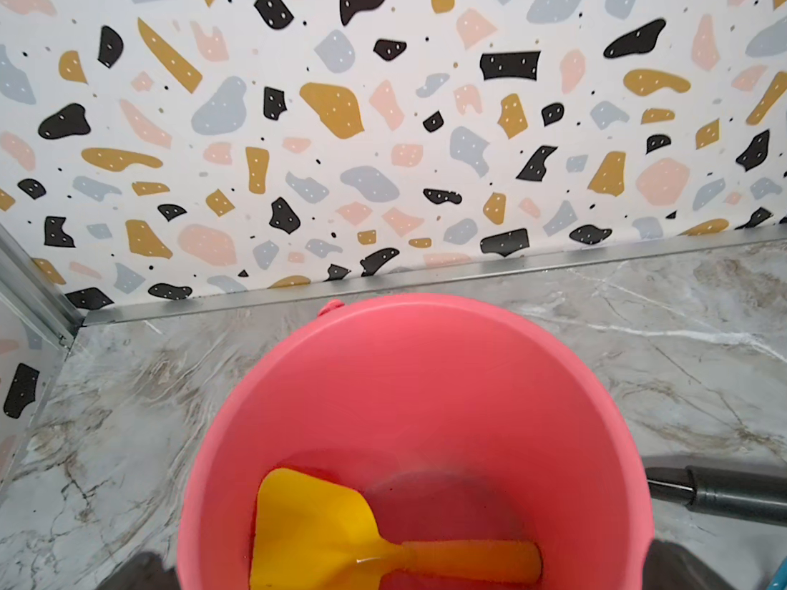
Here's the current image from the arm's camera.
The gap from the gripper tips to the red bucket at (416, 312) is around 19.6 centimetres.
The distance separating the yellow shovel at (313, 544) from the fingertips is 20.8 centimetres.
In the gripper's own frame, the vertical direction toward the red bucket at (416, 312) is down.
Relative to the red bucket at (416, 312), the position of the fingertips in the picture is lower.
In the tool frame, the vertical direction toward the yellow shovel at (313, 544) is down.
